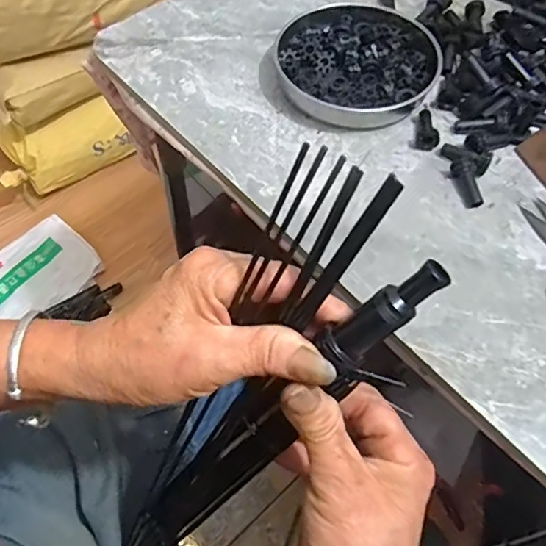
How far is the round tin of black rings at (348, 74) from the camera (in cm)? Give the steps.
Edges: (275, 66), (442, 66)
Real size ≈ 14.8 cm
Apparent size = 442 − 275 = 167 px
Focal length ≈ 540 px
Depth = focal length × real size ÷ apparent size = 540 × 14.8 ÷ 167 = 47.9 cm
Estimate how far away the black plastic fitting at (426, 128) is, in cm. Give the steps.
Edges: (428, 109), (425, 151)
Real size ≈ 3.5 cm
Apparent size = √((428 − 425)² + (151 − 109)²) = 42 px
Depth = focal length × real size ÷ apparent size = 540 × 3.5 ÷ 42 = 45.0 cm
